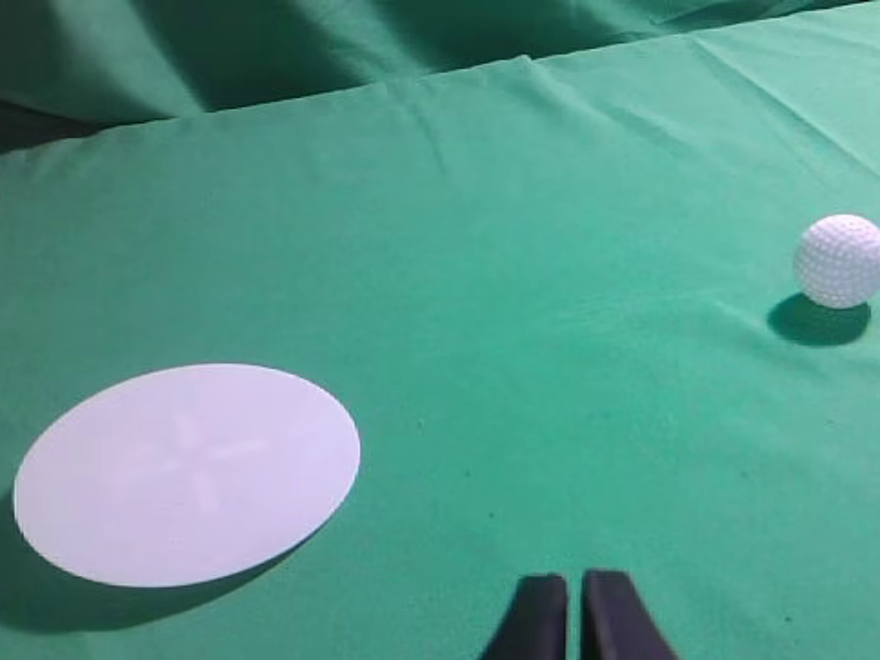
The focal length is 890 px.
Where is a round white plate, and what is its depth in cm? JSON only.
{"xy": [188, 473], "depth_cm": 33.1}
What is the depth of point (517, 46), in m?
0.713
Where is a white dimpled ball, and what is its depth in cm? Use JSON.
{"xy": [842, 253], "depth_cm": 36.9}
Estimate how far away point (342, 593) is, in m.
0.290
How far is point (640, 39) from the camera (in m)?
0.725
